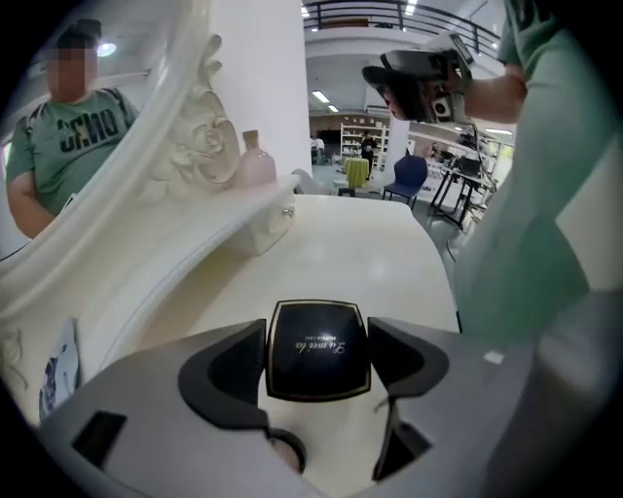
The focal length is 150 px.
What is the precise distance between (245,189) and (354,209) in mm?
250

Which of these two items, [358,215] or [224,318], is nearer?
[224,318]

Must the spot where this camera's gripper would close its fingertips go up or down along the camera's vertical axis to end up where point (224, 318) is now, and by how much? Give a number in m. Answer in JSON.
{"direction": "down", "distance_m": 0.031}

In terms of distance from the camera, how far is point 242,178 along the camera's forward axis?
0.837 ft

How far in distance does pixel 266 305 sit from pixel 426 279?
22.7 cm

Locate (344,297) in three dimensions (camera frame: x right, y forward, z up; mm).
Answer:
(37, 175, -60)

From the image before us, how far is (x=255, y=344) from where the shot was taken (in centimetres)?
8.9

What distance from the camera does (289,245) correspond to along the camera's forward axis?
251mm

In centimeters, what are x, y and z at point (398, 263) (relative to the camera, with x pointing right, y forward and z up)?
(13.3, 21.3, -2.3)

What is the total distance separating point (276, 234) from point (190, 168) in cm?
18.6

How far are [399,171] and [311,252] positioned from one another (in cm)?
189.8

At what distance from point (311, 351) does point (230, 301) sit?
5.16 inches

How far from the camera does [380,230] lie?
0.928 ft

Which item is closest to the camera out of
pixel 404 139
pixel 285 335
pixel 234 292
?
pixel 285 335

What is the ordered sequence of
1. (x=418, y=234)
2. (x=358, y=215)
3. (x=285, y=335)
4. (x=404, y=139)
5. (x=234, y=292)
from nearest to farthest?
1. (x=285, y=335)
2. (x=234, y=292)
3. (x=418, y=234)
4. (x=358, y=215)
5. (x=404, y=139)

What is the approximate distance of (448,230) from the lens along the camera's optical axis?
1.580 metres

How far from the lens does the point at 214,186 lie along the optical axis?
9.13 inches

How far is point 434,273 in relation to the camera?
0.626 feet

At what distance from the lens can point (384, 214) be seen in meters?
0.332

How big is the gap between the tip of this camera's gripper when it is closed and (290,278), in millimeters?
97

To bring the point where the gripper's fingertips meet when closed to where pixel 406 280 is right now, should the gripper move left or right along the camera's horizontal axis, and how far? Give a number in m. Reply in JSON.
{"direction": "right", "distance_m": 0.123}

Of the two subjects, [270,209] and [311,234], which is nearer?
[270,209]

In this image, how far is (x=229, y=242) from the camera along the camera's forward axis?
0.219 m

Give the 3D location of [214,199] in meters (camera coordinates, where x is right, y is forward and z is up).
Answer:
(-0.166, 0.212, 0.082)

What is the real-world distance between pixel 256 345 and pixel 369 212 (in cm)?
34.3

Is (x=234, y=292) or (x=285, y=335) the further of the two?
(x=234, y=292)

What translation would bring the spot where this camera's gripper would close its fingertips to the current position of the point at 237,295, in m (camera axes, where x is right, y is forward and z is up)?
(-0.109, 0.066, -0.008)
